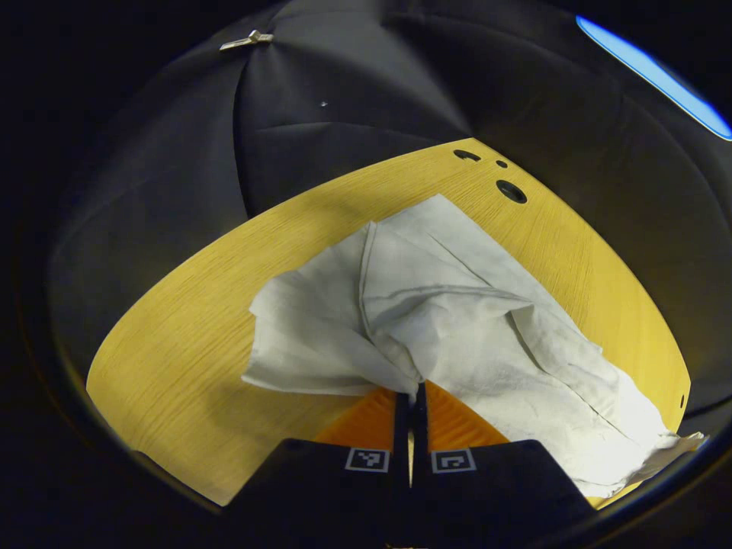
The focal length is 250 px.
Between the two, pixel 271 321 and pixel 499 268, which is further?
pixel 499 268

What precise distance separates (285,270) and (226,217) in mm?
455

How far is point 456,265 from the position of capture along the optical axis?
18.9 cm

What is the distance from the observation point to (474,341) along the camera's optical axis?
153 millimetres

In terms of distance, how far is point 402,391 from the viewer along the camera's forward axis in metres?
0.12

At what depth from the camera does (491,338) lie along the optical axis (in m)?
0.15

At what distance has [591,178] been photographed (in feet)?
0.79

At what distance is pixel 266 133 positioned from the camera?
408 mm

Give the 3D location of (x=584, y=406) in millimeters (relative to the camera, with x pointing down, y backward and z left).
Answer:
(135, -117, -183)

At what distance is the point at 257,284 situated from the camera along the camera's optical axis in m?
0.16

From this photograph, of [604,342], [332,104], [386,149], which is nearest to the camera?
[604,342]

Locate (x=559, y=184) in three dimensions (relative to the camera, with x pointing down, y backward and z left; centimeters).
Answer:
(-19.6, -31.3, -34.2)

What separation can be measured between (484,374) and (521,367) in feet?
0.12

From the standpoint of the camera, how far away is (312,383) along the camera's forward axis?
5.10 inches

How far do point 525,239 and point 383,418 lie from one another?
26.3cm

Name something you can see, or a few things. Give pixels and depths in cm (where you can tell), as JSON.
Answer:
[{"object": "yellow wooden table", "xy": [184, 335]}, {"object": "black booth wall", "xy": [352, 99], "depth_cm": 37.2}]

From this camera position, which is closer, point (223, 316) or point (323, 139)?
point (223, 316)

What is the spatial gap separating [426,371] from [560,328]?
132mm
